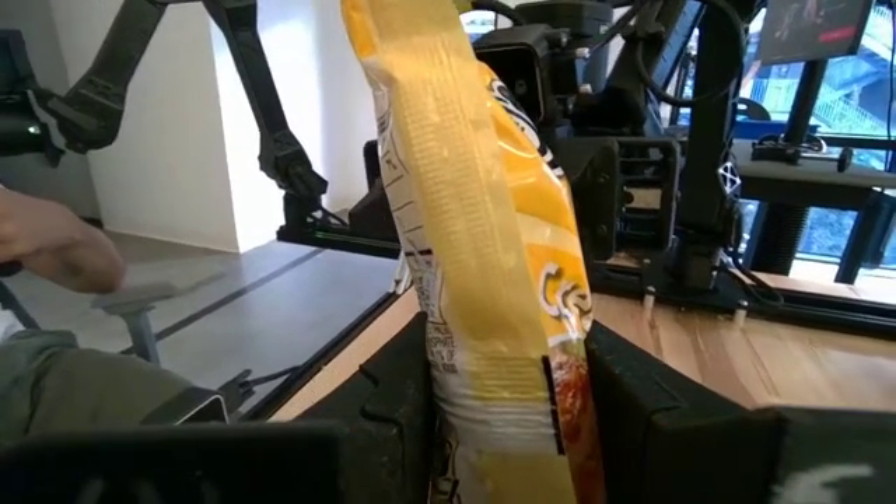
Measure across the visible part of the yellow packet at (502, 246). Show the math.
Real size: about 3.3 cm
Opposite edges: (407, 263), (577, 233)
Apparent size = sqrt((577 - 407)^2 + (263 - 233)^2) = 173 px
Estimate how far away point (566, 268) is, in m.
0.084
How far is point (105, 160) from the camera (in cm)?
322.8
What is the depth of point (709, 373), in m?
0.457
